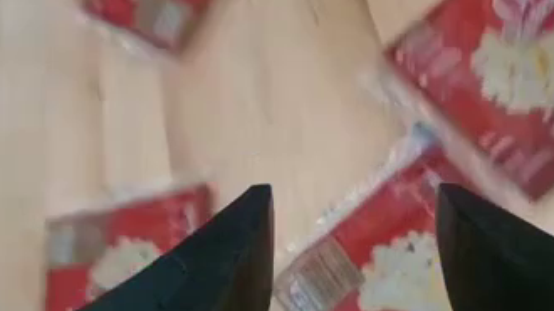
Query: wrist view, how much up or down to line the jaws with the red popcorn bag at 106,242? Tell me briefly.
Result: Estimate: 0.117 m down.
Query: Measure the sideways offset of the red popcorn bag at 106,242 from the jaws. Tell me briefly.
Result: From here, 0.123 m left.
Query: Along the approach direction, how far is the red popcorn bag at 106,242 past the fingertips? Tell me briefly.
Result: Still 0.158 m.
